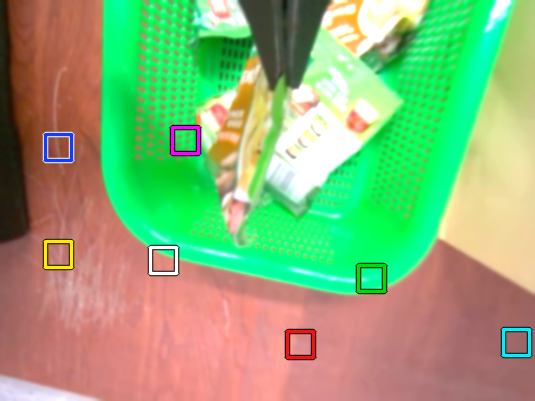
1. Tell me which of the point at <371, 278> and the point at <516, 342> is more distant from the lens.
The point at <516, 342>
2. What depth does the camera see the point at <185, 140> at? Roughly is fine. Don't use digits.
Twenty-six centimetres
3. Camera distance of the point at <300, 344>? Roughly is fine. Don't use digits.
Thirty-one centimetres
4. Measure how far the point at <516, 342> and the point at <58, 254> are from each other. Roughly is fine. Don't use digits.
Sixty-two centimetres
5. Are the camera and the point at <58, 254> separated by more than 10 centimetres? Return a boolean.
True
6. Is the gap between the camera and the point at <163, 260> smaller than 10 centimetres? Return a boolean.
False
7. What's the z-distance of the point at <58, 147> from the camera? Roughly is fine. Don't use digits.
Thirty centimetres
